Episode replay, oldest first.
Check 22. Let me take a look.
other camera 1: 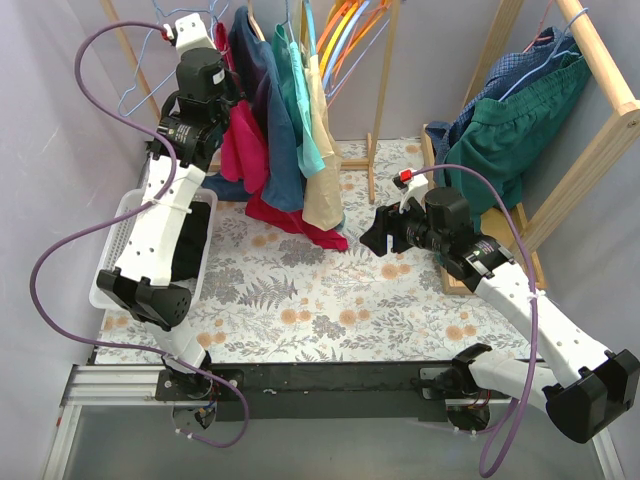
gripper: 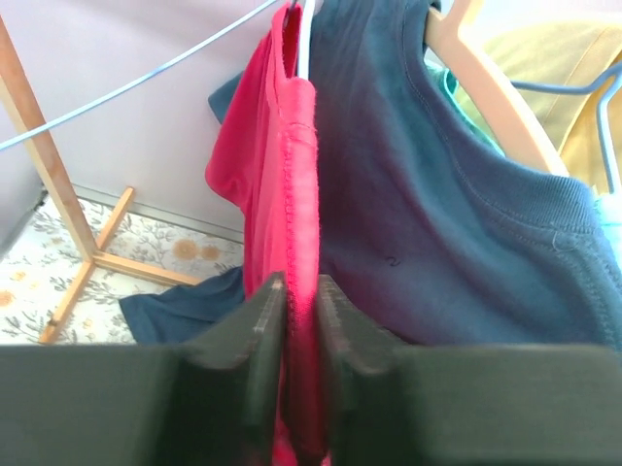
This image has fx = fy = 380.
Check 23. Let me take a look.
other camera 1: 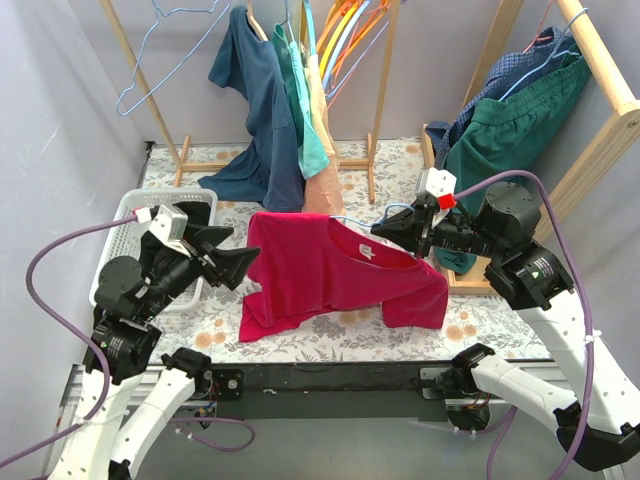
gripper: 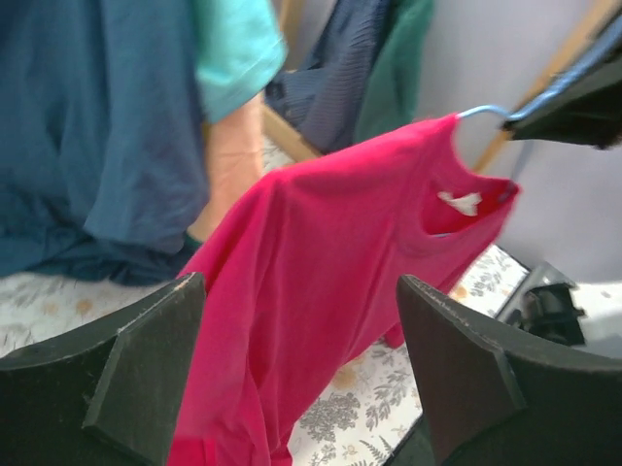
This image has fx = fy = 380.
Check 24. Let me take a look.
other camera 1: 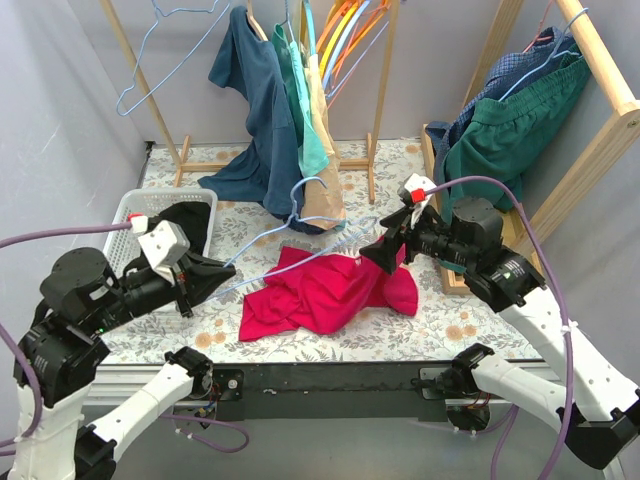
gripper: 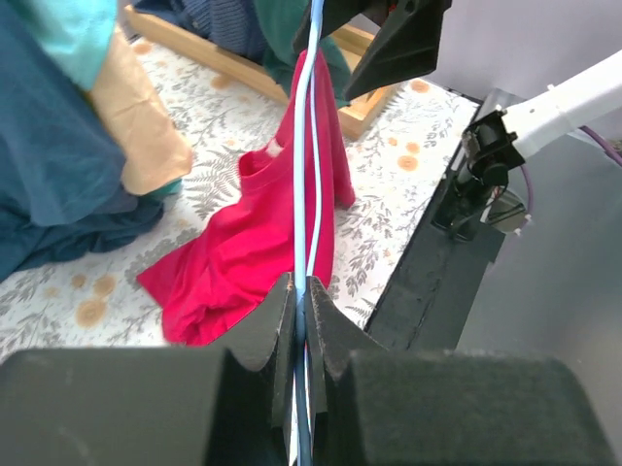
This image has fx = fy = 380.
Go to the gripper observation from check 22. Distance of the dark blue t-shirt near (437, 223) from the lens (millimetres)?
The image puts the dark blue t-shirt near (437, 223) at a depth of 182 millimeters.

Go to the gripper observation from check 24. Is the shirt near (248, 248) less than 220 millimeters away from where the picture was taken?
no

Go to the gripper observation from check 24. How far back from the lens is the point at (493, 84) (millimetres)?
From the look of it, the point at (493, 84) is 799 millimeters from the camera.

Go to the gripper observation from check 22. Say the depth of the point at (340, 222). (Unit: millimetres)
The depth of the point at (340, 222) is 284 millimeters.

